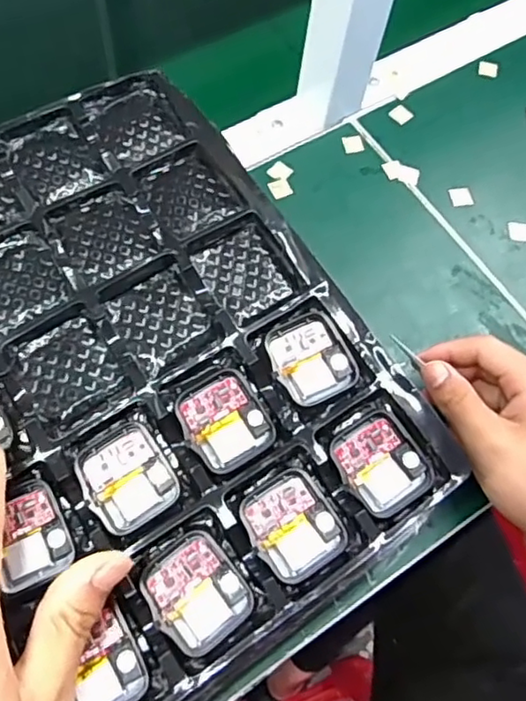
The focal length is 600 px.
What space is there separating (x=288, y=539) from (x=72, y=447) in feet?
0.346

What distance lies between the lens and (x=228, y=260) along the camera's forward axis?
31.1 cm

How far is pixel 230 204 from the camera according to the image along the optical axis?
12.72 inches

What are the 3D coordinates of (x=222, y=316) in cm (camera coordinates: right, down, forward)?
(-1.9, -1.7, 28.9)

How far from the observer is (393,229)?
18.51 inches

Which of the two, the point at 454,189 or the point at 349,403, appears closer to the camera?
the point at 349,403

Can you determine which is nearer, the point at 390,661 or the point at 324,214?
the point at 324,214

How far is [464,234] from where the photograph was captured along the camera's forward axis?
472 mm

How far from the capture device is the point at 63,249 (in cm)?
30.5

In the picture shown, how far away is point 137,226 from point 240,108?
11.99 inches

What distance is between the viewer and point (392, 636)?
23.34 inches

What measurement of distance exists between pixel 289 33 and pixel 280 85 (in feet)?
0.141

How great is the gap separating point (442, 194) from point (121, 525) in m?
0.362

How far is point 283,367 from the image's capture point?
0.960ft

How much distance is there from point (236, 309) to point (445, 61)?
52.2cm

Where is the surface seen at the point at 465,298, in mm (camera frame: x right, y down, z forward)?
(150, -39, 450)

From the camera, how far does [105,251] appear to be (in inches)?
12.13

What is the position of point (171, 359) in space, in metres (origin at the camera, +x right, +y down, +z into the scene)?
(-0.044, 0.004, 0.288)

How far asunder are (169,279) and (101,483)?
105 mm

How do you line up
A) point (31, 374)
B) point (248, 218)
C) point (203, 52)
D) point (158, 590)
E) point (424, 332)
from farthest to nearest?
point (203, 52), point (424, 332), point (248, 218), point (31, 374), point (158, 590)

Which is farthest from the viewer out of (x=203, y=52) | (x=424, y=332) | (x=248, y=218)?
(x=203, y=52)

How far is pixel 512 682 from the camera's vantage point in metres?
0.525
